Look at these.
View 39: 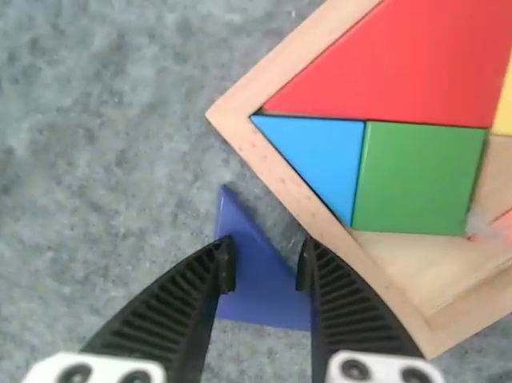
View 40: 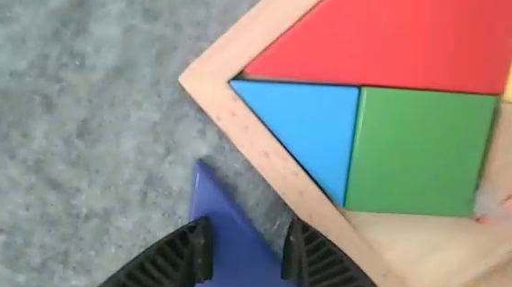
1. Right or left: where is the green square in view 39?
Right
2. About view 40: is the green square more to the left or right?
Right
